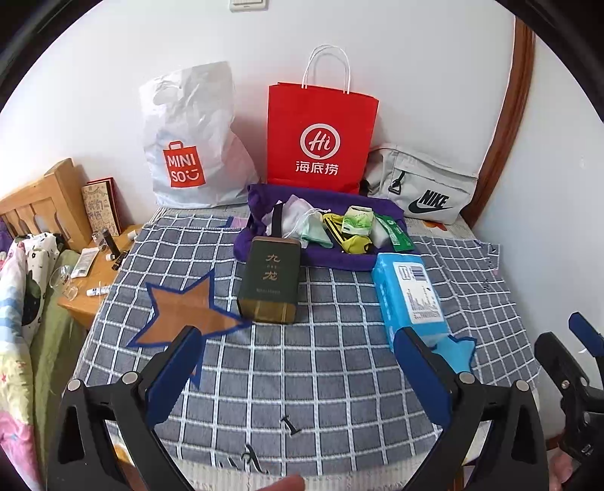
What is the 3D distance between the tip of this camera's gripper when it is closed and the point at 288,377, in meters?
0.19

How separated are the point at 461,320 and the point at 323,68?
2.053ft

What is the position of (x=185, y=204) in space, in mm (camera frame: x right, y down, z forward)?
(-261, -134, 481)

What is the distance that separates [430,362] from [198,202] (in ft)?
1.69

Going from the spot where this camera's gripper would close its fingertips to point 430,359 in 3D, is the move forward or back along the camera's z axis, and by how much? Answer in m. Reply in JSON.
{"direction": "back", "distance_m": 0.053}

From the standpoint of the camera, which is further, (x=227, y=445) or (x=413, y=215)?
(x=413, y=215)

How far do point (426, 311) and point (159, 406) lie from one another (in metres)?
0.34

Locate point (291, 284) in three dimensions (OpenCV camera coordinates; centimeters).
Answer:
(-0.9, 3.0, 31.1)

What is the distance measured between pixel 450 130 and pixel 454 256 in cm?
38.7

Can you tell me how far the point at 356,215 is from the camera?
43.7cm

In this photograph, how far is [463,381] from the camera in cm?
6.1

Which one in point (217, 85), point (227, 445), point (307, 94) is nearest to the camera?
point (227, 445)

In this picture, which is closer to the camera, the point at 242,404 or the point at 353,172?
the point at 242,404

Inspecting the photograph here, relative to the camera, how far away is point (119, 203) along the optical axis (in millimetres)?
641

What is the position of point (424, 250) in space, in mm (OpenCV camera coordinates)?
(292, -28, 480)

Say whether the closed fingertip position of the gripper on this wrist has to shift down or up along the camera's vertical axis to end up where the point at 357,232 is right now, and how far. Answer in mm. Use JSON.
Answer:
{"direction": "up", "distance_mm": 91}

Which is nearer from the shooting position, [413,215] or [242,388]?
[242,388]

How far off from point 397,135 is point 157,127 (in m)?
0.59

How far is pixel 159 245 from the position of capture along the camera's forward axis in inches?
15.98

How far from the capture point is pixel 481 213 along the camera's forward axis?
0.64 metres

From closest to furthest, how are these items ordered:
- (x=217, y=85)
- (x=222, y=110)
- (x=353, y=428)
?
1. (x=353, y=428)
2. (x=217, y=85)
3. (x=222, y=110)

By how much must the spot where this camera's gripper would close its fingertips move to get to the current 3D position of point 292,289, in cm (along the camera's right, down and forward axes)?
(-0.7, 0.1, 17.6)

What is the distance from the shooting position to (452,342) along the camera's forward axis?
0.33 metres

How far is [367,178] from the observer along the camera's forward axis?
21.25 inches

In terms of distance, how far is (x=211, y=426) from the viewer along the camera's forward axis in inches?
8.69

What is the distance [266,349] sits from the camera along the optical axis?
1.006 ft

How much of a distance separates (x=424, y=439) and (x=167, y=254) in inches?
21.11
